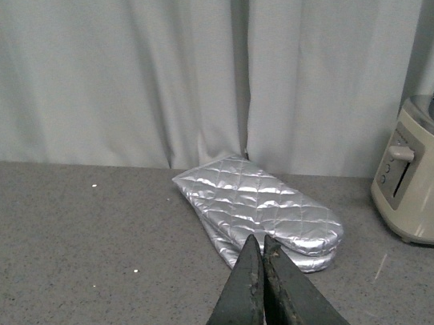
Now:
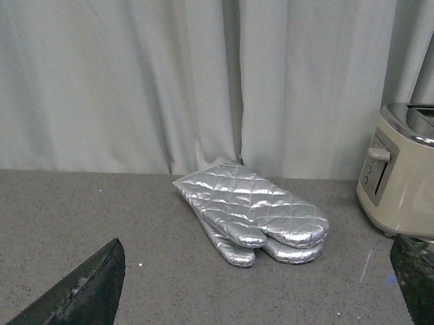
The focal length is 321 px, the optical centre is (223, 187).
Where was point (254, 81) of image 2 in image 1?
[263, 68]
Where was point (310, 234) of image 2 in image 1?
[322, 240]
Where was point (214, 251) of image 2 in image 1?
[216, 257]
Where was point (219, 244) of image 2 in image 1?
[222, 249]
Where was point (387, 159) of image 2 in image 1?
[411, 159]
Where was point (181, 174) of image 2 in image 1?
[181, 168]
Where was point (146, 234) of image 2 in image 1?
[142, 235]
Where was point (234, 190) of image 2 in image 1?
[238, 188]
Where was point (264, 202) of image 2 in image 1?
[272, 202]
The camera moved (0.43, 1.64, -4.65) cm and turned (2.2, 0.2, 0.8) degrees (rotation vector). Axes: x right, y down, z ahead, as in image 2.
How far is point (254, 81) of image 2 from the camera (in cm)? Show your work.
In image 1: (263, 68)
Lens distortion: small
Without the rotation = (263, 68) rotated by (-2.2, -0.2, -0.8) degrees = (260, 81)
Parallax in x = 260 - 254 = 6 px, too small to triangulate
Depth by eye ~ 55.8 cm
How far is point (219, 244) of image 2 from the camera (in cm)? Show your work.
In image 1: (222, 249)
Lens distortion: small
Without the rotation = (222, 249) rotated by (-2.2, -0.2, -0.8) degrees = (222, 262)
Parallax in y = 262 - 244 = 18 px
Pixels from centre = 262 - 187 = 75 px
Depth = (focal length * move down - pixels from centre * move ahead) / parallax = (321 * 1.64 - 75 * (-4.65)) / 18 = (526.44 - (-348.75)) / 18 = 875.19 / 18 = 48.6 cm
